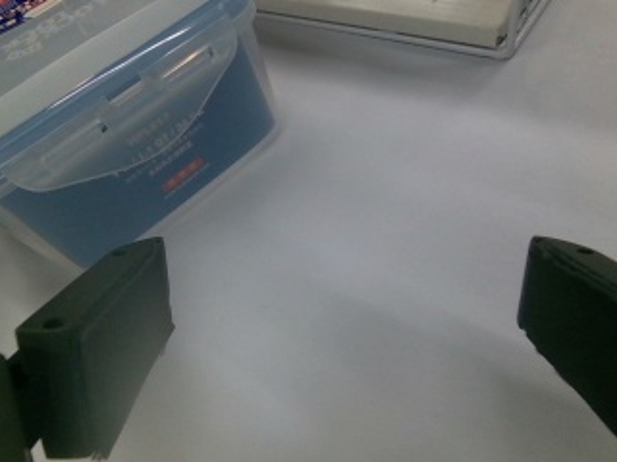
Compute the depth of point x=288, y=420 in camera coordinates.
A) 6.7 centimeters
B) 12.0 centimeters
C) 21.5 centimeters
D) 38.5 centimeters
B
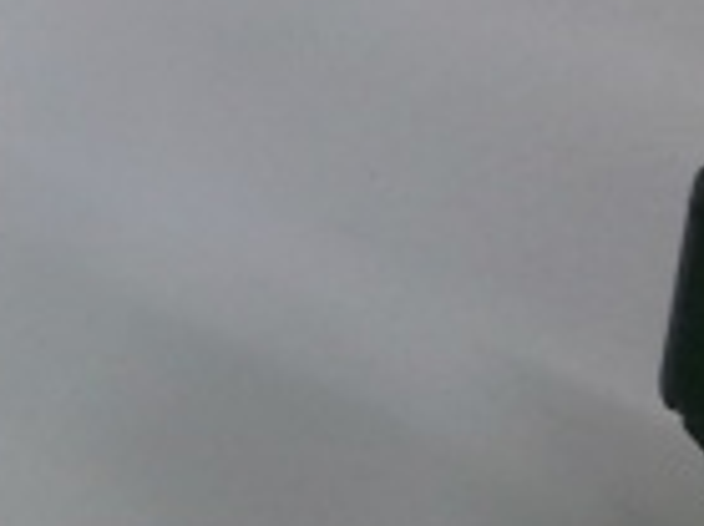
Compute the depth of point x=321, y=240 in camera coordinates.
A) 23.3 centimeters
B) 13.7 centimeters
B
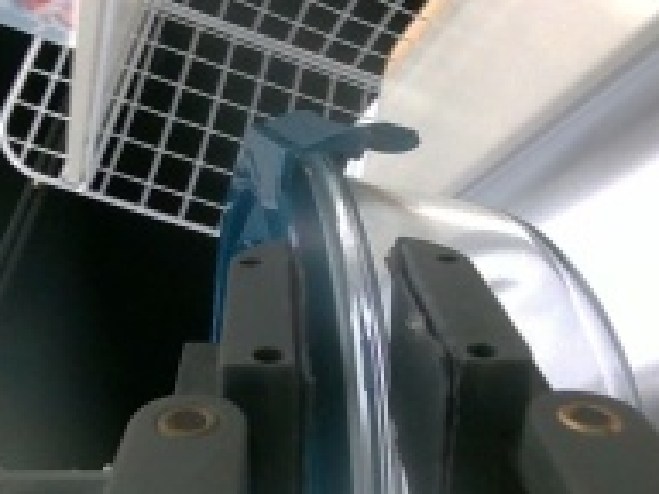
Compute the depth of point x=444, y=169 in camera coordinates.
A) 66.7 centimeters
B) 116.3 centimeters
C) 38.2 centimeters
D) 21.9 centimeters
C
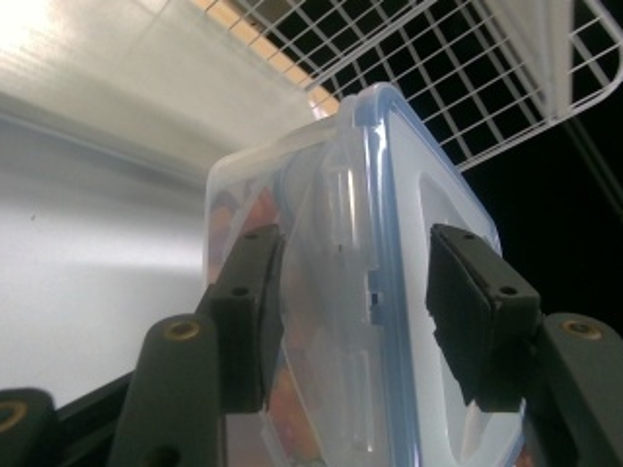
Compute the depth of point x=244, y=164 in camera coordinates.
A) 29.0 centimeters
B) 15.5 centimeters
B
